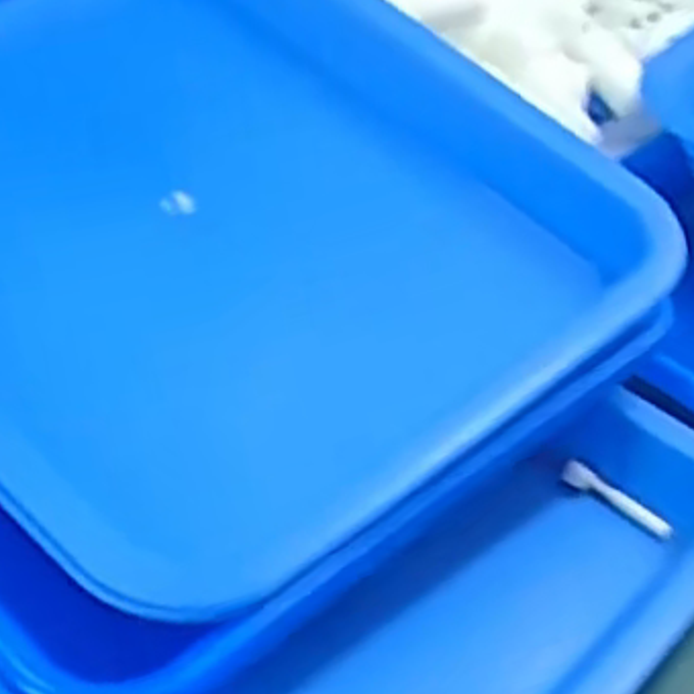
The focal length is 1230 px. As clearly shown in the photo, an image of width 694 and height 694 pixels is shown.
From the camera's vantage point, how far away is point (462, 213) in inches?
16.14

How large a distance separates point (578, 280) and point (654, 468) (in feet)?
0.226

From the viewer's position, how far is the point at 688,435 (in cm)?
39.6

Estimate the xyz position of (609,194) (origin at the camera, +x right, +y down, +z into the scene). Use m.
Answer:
(0.086, -0.050, 0.405)

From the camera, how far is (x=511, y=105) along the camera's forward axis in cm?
43.0

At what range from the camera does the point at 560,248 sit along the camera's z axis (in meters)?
0.397

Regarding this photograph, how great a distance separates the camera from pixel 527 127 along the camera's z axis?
424mm

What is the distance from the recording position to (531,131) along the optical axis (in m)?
0.423

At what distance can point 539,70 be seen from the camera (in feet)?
1.653

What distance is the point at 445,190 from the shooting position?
1.373ft

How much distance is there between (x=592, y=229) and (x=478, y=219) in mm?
38

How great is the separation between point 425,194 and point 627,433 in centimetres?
10.5

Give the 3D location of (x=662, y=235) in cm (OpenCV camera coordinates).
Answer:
(10.1, -3.6, 39.2)

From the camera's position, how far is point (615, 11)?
0.614m

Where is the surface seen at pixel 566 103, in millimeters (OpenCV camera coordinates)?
(89, -99, 504)
